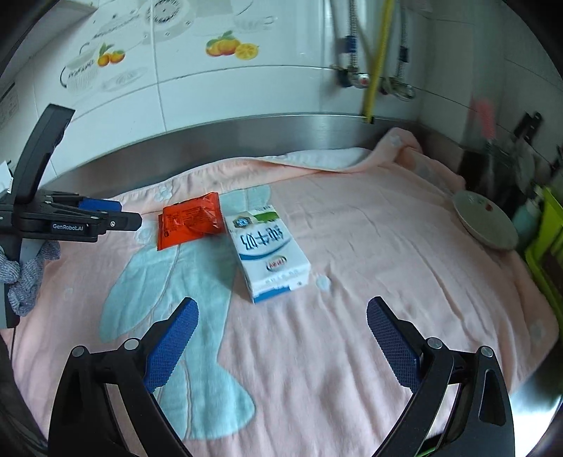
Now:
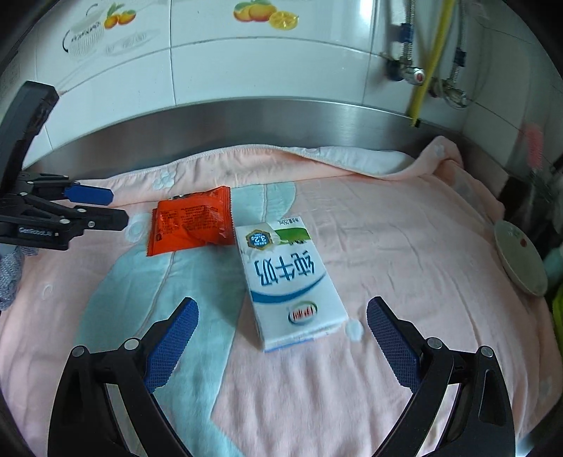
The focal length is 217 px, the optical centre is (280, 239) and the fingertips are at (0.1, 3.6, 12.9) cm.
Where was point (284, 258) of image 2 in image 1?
[261, 232]
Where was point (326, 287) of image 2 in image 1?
[292, 246]
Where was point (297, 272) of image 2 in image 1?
[271, 239]
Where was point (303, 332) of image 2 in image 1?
[277, 276]
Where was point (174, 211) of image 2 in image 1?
[176, 213]
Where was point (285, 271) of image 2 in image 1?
[262, 239]
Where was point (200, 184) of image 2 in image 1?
[193, 193]
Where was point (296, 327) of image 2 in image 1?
[272, 272]
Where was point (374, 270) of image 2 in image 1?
[337, 239]
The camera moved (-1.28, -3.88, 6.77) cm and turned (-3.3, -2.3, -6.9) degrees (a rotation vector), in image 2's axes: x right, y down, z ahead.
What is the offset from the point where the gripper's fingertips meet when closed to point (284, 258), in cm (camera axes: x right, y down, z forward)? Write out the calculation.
In image 1: (261, 232)
Lens distortion: small
Without the rotation = (261, 232) rotated by (3.3, 2.3, 6.9) degrees = (271, 218)
Shift in y = 218 − 258 = -40 px
Pixels from centre = 218 − 239 = -21 px
Depth = (focal length × move down − pixels from centre × move ahead) / shift = (217 × (-3.88) − (-21) × 6.77) / (-40) = (-841.96 − (-142.17)) / (-40) = -699.79 / (-40) = 17.5 cm
Right of the camera = (x − centre x) × depth / focal length = (284 − 280) × 17.5 / 217 = 0.3 cm
Down from the camera = (y − centre y) × depth / focal length = (258 − 239) × 17.5 / 217 = 1.5 cm
Offset = (right, down, depth) − fingertips = (0.3, 1.5, 17.5) − (0.1, 3.6, 12.9) = (0.2, -2.1, 4.6) cm
Would closing now pinch that exact spot? no
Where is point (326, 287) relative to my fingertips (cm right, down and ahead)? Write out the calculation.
In image 1: (292, 246)
Lens distortion: small
Without the rotation = (292, 246) rotated by (3.3, 2.3, 6.9) degrees = (301, 235)
Shift in y = 235 − 287 = -52 px
Pixels from centre = 235 − 239 = -4 px
Depth = (focal length × move down − pixels from centre × move ahead) / shift = (217 × (-3.88) − (-4) × 6.77) / (-52) = (-841.96 − (-27.08)) / (-52) = -814.88 / (-52) = 15.7 cm
Right of the camera = (x − centre x) × depth / focal length = (326 − 280) × 15.7 / 217 = 3.3 cm
Down from the camera = (y − centre y) × depth / focal length = (287 − 239) × 15.7 / 217 = 3.5 cm
Offset = (right, down, depth) − fingertips = (3.3, 3.5, 15.7) − (0.1, 3.6, 12.9) = (3.2, -0.1, 2.8) cm
Would closing now pinch that exact spot? no
